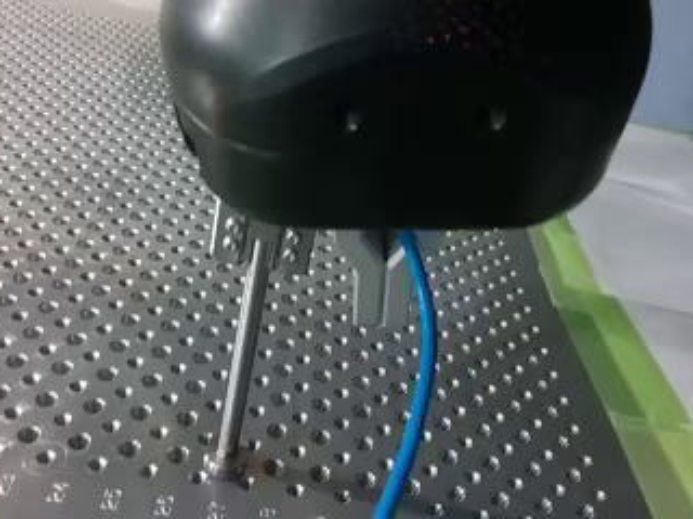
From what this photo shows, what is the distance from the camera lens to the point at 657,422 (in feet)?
1.168

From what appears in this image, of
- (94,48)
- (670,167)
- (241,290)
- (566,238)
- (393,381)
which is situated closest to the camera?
(393,381)

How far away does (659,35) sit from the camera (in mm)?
854

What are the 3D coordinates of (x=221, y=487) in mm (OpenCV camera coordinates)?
(-50, 92, 262)

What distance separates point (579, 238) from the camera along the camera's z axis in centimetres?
52.7

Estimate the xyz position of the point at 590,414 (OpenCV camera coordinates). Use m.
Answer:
(0.129, 0.082, 0.350)

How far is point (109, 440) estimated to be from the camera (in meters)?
0.270

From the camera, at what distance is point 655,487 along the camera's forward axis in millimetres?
316

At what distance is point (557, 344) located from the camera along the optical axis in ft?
1.297

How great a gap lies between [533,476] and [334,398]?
99 millimetres

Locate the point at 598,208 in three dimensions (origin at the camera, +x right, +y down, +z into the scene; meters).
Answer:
(0.224, -0.045, 0.594)

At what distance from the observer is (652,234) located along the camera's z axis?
58.4cm

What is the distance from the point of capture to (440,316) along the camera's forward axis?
0.394 meters

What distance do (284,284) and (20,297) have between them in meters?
0.141

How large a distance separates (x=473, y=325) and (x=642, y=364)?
0.343 feet

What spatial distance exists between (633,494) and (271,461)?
17.0 cm

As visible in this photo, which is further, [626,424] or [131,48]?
[131,48]

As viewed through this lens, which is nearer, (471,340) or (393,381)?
(393,381)

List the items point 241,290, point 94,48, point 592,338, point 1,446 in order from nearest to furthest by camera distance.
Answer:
point 1,446, point 241,290, point 592,338, point 94,48

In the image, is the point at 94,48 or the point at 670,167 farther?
the point at 670,167

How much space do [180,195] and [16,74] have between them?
0.742 ft

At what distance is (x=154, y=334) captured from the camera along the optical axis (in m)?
0.329

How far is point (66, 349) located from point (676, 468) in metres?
0.304
